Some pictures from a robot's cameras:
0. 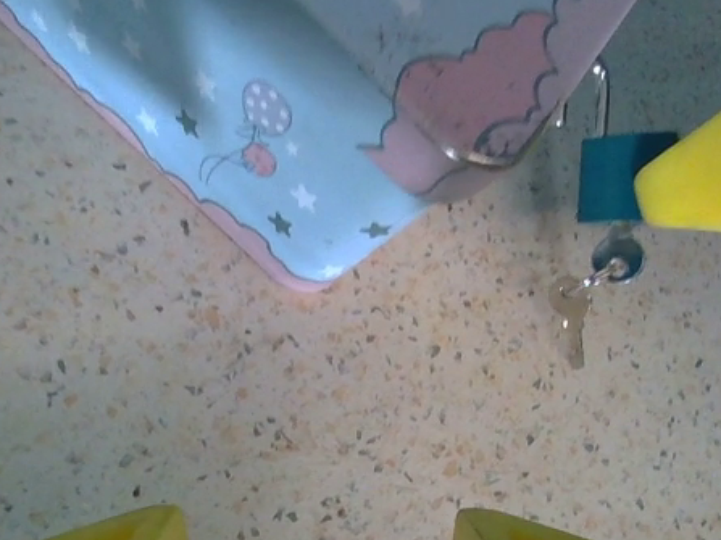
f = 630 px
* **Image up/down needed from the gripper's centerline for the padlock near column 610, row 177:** up
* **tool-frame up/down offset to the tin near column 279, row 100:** 5.5cm up
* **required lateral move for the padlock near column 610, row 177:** right
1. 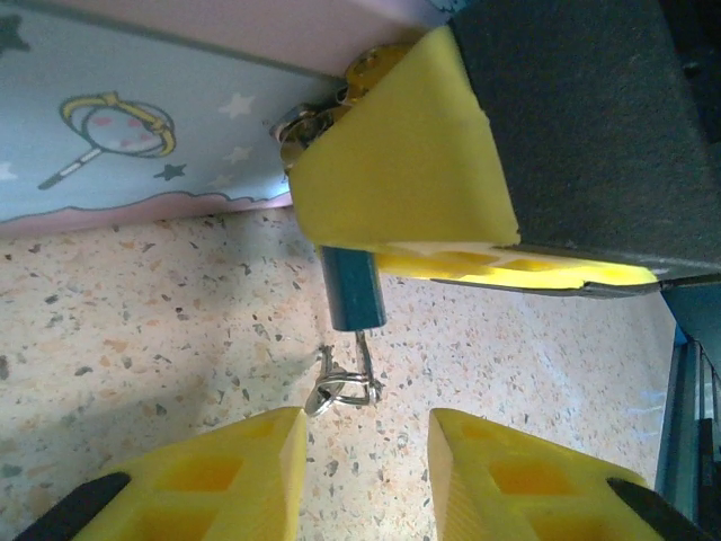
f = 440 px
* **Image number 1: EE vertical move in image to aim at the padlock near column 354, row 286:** up
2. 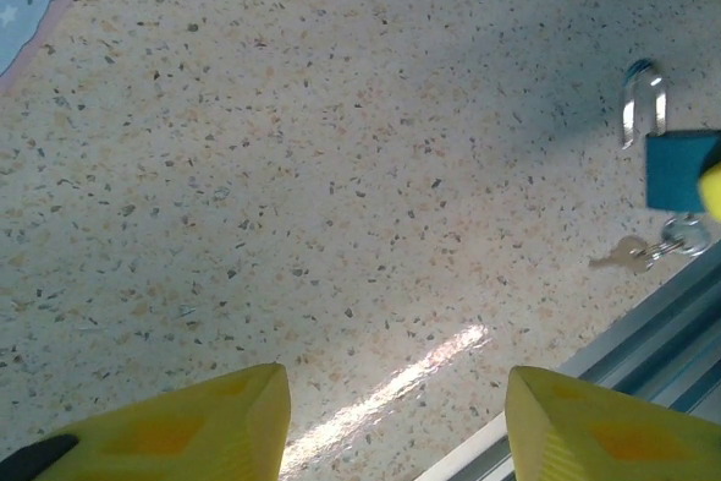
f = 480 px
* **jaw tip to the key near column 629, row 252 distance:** 18.5cm
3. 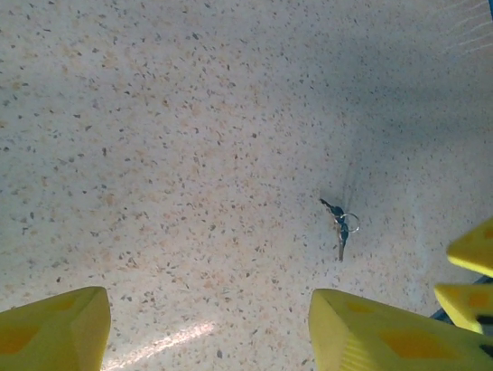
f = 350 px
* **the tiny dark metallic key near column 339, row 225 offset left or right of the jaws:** 10.3cm to the right
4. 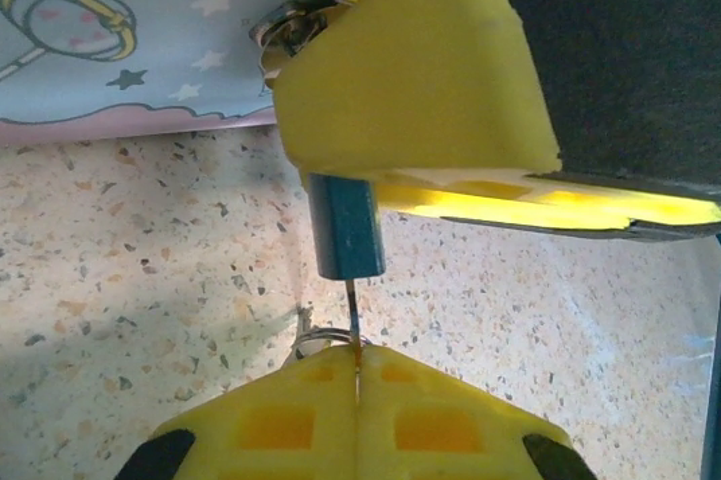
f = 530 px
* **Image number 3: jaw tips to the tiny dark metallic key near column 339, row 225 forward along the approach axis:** 16.4cm
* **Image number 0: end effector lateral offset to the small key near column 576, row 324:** 8.4cm to the right
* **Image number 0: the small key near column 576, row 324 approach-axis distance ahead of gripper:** 11.6cm
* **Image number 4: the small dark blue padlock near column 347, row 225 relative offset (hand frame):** 0.2cm to the left, 2.9cm up and 0.4cm forward
